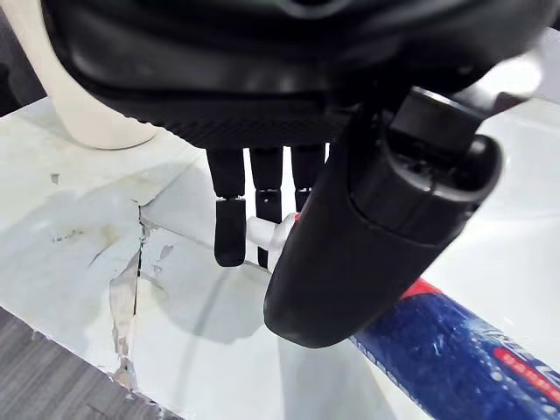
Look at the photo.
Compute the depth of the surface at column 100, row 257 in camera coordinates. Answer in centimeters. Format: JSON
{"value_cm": 16.3}

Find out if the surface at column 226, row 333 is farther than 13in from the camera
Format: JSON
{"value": false}

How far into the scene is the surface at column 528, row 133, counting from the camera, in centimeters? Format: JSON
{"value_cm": 35.7}

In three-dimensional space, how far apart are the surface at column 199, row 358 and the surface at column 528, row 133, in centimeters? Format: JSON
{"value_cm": 46.7}

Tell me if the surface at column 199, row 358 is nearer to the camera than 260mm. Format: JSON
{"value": true}

